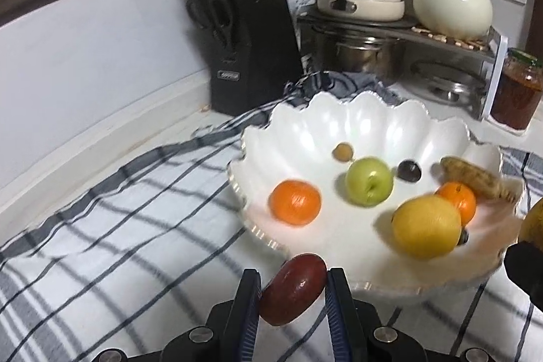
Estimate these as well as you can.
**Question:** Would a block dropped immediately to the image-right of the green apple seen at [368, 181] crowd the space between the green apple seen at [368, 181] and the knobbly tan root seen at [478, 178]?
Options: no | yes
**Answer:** yes

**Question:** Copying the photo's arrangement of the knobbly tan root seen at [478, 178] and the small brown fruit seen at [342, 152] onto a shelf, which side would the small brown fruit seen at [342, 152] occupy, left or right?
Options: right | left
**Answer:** left

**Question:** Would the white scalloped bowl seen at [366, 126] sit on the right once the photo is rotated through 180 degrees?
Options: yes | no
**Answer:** no

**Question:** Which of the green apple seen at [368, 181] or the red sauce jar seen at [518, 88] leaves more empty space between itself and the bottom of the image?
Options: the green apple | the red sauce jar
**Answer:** the red sauce jar

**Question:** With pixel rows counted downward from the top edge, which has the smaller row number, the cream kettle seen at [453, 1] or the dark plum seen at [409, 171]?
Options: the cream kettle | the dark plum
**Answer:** the cream kettle

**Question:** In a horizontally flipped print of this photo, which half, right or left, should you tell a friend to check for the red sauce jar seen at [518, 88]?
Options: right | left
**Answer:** left

